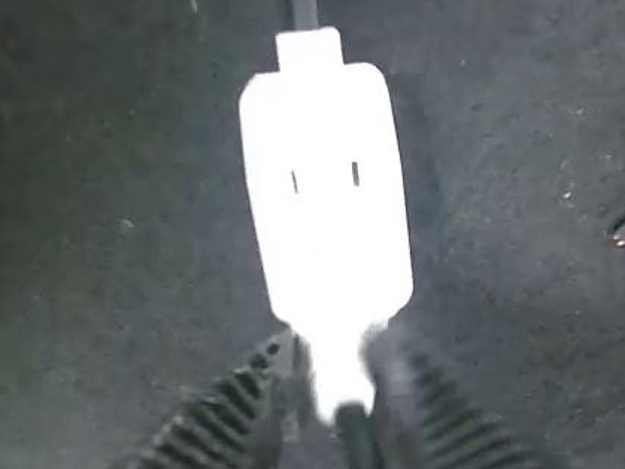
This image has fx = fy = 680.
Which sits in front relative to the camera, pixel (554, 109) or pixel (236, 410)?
Pixel (236, 410)
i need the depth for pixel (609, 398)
About 168 millimetres
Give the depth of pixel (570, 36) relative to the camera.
About 135 millimetres
